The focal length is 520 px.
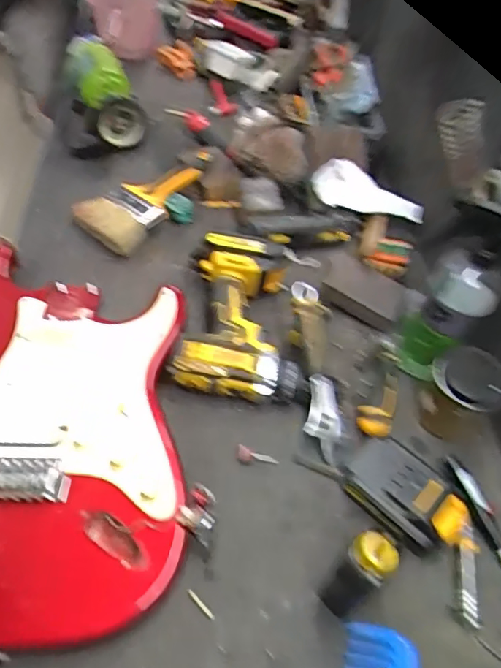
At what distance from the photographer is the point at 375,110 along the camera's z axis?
92.9 centimetres

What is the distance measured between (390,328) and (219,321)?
0.225 meters

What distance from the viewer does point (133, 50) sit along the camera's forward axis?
1105 millimetres

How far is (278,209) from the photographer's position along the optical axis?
0.746 m

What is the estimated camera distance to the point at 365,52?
0.949m

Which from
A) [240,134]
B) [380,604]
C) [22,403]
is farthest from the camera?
[240,134]

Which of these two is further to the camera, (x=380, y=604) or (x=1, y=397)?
(x=1, y=397)

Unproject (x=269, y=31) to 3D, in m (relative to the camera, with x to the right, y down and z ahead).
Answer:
(0.042, -0.658, 1.127)

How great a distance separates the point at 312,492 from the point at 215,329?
21.2 cm

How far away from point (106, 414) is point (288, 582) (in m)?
0.241

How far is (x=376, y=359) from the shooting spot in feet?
2.057

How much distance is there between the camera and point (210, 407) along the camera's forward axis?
0.594 m

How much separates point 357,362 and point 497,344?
166mm

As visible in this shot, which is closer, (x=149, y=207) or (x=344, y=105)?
(x=149, y=207)

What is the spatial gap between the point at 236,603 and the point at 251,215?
48.2 centimetres

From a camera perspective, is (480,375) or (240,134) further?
(240,134)

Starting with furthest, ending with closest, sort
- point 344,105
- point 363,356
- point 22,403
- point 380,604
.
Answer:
point 344,105 → point 363,356 → point 22,403 → point 380,604

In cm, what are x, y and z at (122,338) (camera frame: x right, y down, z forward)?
(-14.6, 0.5, 59.0)

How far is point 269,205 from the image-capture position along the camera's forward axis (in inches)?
29.52

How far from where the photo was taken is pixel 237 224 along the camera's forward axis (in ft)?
2.373

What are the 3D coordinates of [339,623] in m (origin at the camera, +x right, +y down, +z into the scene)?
(0.080, 0.260, 0.463)

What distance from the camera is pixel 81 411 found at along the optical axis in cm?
52.5

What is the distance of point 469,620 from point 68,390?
0.442 meters
